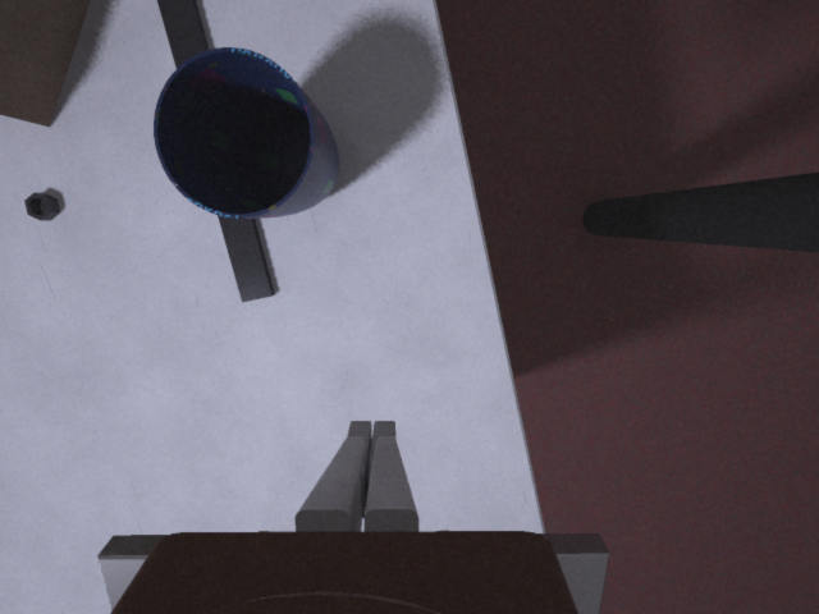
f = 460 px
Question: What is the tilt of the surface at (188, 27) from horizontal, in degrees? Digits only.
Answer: 0

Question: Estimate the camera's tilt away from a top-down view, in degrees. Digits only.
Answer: 11

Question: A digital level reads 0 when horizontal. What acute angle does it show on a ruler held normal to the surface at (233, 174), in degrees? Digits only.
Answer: 6

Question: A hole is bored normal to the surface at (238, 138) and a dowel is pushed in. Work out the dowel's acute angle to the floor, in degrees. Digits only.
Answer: 7

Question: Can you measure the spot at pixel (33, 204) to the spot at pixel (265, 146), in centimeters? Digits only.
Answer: 16.1

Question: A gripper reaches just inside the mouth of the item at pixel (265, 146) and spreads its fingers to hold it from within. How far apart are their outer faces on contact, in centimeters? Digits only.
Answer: 6.7

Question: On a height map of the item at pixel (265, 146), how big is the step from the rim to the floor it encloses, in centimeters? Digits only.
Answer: 10.1

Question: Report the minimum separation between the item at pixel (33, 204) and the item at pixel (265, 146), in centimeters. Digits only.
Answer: 13.6

